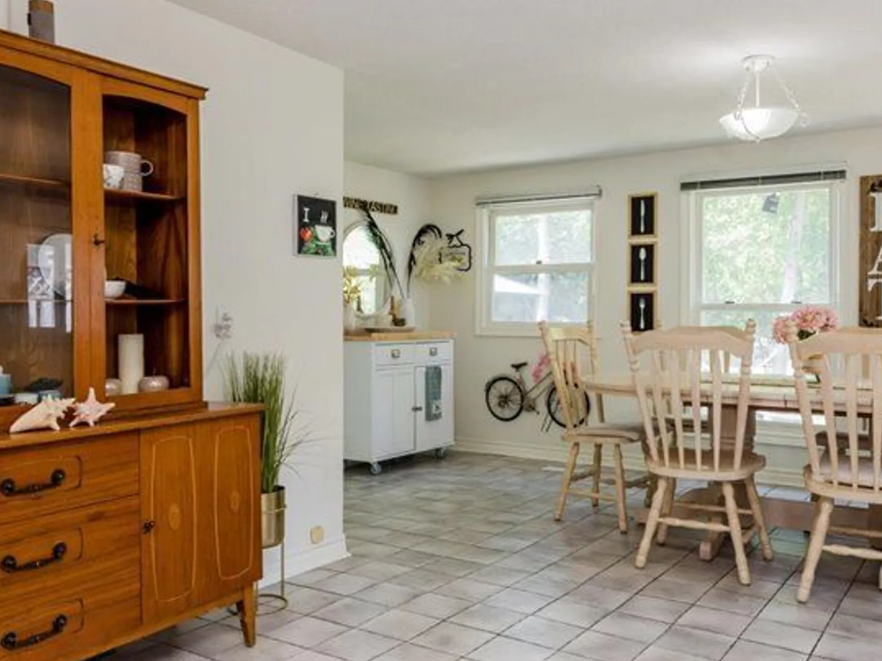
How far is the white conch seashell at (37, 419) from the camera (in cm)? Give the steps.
Endpoints: (8, 431), (73, 400)
Physical size: about 19.6 cm
Size in pixels = sqrt((73 - 8)^2 + (431 - 400)^2) = 72 px
Focal length: about 830 px
Distance = focal length * physical size / size in pixels = 830 * 19.6 / 72 = 225.9 cm
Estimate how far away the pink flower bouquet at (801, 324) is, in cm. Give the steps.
Endpoints: (772, 331), (836, 312)
Physical size: about 33.8 cm
Size in pixels = sqrt((836 - 772)^2 + (331 - 312)^2) = 67 px
Distance = focal length * physical size / size in pixels = 830 * 33.8 / 67 = 418.7 cm
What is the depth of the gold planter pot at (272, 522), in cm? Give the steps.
Endpoints: (273, 488), (273, 549)
Physical size: about 23.1 cm
Size in pixels = 549 - 488 = 61 px
Distance = focal length * physical size / size in pixels = 830 * 23.1 / 61 = 314.3 cm
